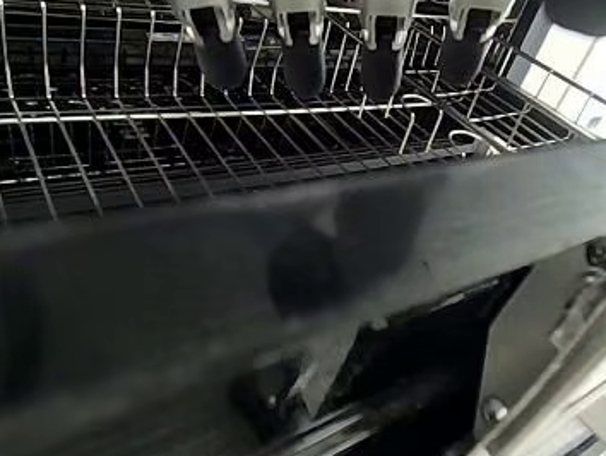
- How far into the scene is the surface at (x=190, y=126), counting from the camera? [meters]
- ~0.407 m
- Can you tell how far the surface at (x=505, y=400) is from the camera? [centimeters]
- ~9.7 cm
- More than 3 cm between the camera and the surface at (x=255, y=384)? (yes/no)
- yes
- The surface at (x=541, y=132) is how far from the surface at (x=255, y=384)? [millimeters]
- ~537 mm
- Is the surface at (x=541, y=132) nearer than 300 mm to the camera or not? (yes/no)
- no
